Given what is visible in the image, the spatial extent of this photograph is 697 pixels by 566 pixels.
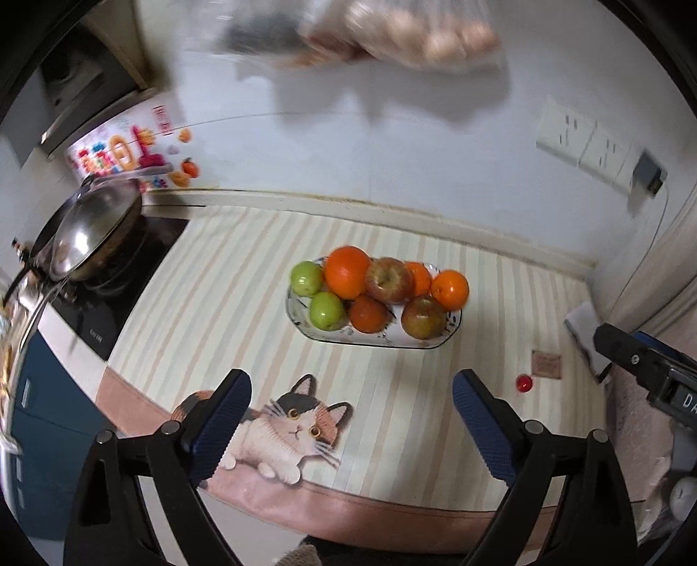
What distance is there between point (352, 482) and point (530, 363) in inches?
13.50

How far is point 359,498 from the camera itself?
28.1 cm

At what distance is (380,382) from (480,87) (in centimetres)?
45.7

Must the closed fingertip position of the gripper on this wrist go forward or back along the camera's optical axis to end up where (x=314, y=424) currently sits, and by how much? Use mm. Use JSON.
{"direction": "forward", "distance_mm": 210}

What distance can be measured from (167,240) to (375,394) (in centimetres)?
59.2

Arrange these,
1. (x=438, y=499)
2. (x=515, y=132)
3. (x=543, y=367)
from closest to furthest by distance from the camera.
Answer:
(x=438, y=499)
(x=515, y=132)
(x=543, y=367)

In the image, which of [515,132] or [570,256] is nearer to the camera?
[515,132]

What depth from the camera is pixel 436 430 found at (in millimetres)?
329

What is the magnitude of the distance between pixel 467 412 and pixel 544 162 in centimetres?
44.0

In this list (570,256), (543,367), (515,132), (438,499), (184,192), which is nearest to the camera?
(438,499)

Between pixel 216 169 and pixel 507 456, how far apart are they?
0.669m

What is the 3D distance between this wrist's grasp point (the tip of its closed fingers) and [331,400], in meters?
0.257

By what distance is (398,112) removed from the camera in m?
0.336

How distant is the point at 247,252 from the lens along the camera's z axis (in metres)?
0.510

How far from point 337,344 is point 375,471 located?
199 mm

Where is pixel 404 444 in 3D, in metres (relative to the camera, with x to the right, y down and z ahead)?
(0.075, 0.205, 0.322)

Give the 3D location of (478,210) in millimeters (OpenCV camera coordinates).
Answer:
(243, -161, 450)

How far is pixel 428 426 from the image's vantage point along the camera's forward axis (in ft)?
1.096

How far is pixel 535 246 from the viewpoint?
0.458m

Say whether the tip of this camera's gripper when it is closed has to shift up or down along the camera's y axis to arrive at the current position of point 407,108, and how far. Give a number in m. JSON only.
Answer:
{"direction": "up", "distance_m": 0.318}

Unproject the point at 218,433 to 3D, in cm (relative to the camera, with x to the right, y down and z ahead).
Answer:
(-4.6, 4.8, 7.6)

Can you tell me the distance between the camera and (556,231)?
41.3cm

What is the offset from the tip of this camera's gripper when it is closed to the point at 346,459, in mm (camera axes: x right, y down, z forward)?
(-5, 187, 182)

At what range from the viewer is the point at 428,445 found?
1.047 feet

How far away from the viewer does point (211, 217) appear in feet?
1.883

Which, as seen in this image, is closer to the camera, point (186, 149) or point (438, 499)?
point (438, 499)

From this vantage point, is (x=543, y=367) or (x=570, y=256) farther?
(x=570, y=256)
